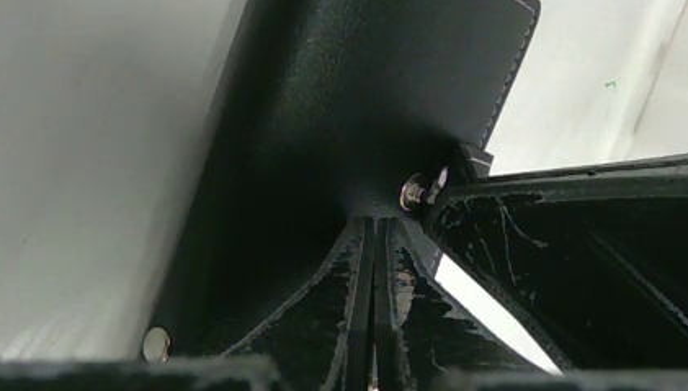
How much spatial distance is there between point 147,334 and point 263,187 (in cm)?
3.7

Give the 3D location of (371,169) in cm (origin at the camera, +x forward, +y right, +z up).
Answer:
(14.9, 0.6, 0.6)

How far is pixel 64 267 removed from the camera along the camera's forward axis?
122mm

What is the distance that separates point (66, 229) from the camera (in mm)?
120

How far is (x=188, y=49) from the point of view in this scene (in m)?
0.122

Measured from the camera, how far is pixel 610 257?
0.413 feet

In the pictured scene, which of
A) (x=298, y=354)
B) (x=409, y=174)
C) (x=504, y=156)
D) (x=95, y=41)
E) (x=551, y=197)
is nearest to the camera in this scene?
(x=298, y=354)

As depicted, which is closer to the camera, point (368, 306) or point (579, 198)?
point (368, 306)

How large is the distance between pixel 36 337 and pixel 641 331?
0.105m

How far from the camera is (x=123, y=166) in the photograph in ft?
0.401

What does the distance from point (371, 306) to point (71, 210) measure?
0.054 meters

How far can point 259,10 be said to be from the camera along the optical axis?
0.409 ft

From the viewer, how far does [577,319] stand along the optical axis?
133 mm

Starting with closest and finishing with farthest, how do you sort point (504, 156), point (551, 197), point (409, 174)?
point (551, 197), point (409, 174), point (504, 156)

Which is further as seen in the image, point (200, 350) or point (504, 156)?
point (504, 156)

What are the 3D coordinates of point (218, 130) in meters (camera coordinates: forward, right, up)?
(0.130, -0.023, 0.012)

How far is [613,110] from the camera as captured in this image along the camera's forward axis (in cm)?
26.3

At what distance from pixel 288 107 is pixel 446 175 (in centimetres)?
5.2

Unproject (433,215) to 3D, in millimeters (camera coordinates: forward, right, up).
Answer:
(156, 20, -4)

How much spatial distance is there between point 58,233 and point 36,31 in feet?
0.111

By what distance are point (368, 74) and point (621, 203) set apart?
5.3 centimetres

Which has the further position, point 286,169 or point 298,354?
point 286,169

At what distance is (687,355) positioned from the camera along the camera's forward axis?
0.120 m
